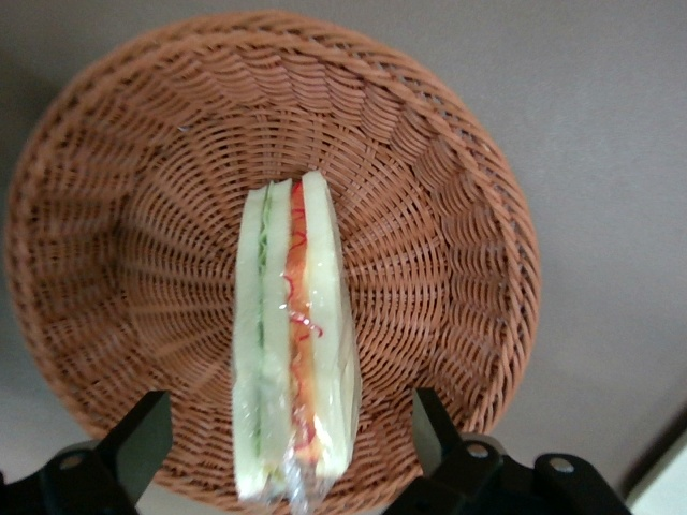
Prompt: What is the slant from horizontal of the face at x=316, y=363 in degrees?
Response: 40

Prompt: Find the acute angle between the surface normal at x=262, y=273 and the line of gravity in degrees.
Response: 44

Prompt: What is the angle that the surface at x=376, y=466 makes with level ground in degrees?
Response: 60

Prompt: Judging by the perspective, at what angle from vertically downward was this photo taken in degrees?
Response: 17

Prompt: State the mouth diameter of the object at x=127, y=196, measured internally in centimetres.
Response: 27.0

